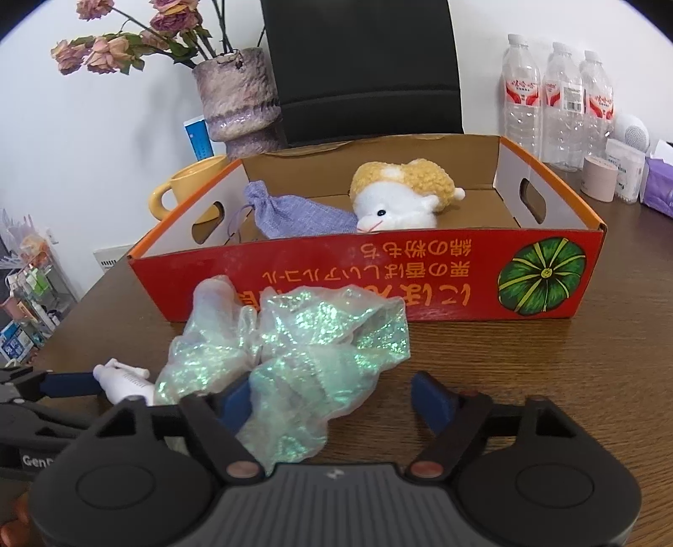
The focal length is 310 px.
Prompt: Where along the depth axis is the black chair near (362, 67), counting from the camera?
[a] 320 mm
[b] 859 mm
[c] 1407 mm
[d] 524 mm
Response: [a] 320 mm

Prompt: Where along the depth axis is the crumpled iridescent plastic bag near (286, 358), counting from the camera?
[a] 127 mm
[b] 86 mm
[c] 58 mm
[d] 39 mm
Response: [a] 127 mm

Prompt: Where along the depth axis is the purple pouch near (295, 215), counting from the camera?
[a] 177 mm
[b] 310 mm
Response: [b] 310 mm

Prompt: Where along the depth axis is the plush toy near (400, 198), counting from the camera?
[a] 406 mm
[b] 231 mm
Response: [b] 231 mm

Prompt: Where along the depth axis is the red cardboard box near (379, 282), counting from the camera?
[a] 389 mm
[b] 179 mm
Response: [b] 179 mm

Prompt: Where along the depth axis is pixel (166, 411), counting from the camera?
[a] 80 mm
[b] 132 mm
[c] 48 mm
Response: [a] 80 mm

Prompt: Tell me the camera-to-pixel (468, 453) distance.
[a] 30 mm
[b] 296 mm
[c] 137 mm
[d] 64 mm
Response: [d] 64 mm

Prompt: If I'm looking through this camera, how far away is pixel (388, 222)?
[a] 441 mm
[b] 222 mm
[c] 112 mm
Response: [b] 222 mm

